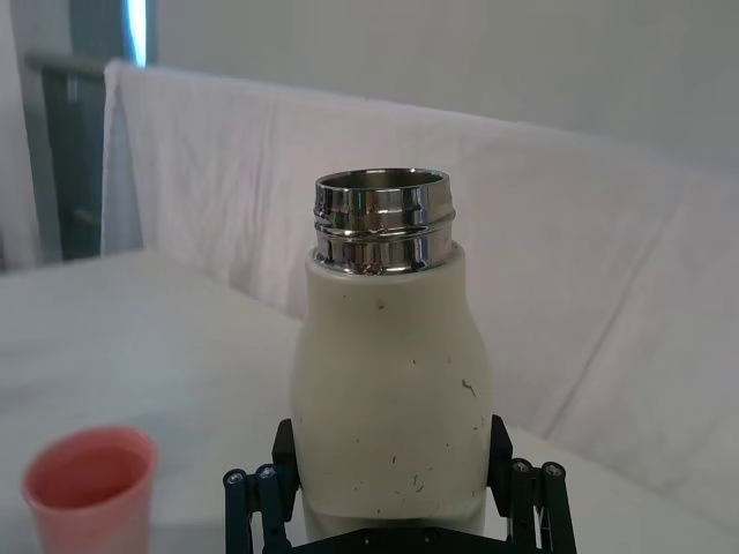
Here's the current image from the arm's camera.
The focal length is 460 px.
pixel (8, 251) distance from viewpoint = 1.23 m
closer one (pixel (409, 111), pixel (394, 377)) = pixel (394, 377)
far object pixel (180, 106) vs pixel (486, 455) = pixel (180, 106)
spatial distance pixel (217, 336) to pixel (409, 111) = 0.37 m
depth to pixel (217, 336) = 0.58 m
pixel (330, 466) → pixel (180, 106) length = 0.80 m
